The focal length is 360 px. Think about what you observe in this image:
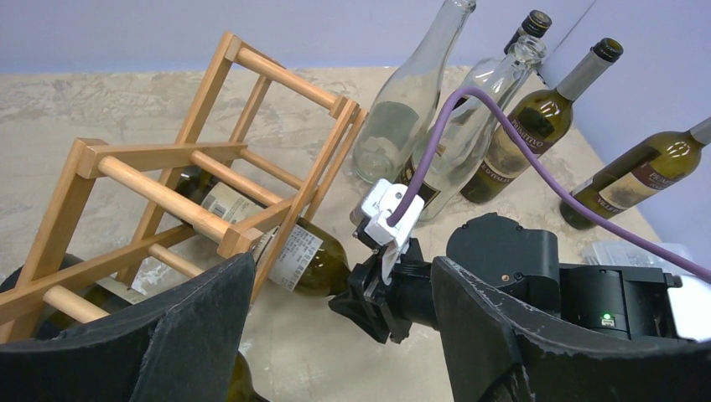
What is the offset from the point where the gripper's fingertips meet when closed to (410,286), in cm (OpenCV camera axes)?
(5.0, 4.8, 16.1)

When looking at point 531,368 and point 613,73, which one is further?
point 613,73

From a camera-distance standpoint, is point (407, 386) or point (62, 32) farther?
point (62, 32)

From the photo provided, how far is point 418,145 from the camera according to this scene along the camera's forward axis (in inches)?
18.40

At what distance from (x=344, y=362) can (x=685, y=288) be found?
333mm

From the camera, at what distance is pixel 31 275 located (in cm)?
23.9

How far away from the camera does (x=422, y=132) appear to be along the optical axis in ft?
1.566

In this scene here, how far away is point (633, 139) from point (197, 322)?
92.7cm

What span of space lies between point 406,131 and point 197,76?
1.201 feet

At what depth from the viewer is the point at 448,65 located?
0.806m

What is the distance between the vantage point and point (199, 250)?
45.2 cm

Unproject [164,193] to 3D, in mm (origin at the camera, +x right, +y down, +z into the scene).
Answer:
(-125, -6, 230)

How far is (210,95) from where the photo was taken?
325 millimetres

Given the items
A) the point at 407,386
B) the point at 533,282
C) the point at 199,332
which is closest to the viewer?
the point at 199,332

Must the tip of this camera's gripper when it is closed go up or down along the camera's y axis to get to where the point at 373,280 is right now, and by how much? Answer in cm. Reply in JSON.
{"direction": "down", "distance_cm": 4.2}

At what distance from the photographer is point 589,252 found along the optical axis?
60.6 centimetres

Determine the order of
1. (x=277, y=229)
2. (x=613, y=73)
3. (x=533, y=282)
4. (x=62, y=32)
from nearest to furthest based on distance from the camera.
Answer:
(x=533, y=282)
(x=277, y=229)
(x=62, y=32)
(x=613, y=73)

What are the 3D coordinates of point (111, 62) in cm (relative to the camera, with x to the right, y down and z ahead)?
(-38.2, -21.6, 55.1)

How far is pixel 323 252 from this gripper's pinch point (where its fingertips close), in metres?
0.229

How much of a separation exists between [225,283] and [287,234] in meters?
0.227

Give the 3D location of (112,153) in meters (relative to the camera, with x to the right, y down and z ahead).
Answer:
(-0.162, -0.032, 0.235)

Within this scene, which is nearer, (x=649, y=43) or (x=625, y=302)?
(x=625, y=302)

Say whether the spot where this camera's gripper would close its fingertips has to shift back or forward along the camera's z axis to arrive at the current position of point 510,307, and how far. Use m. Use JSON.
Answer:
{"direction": "back", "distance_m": 0.058}

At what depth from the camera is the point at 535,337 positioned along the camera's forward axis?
0.225 feet

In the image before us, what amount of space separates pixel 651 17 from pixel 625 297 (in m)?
0.740

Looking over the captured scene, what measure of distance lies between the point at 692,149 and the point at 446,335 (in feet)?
1.865

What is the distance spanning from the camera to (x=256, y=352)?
41.1cm
